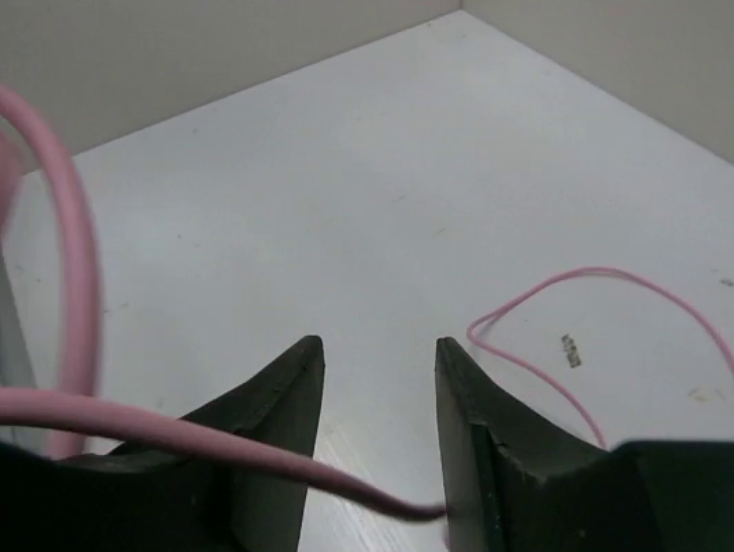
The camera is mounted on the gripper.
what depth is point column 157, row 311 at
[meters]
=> Approximately 0.511m.
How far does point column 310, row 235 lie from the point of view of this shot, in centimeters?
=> Estimated at 55.5cm.
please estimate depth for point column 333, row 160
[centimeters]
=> About 63.0cm from the camera.
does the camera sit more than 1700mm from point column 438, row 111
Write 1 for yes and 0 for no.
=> 0
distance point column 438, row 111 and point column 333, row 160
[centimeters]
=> About 15.2cm, straight-line.
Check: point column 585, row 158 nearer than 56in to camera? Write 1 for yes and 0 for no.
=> 1
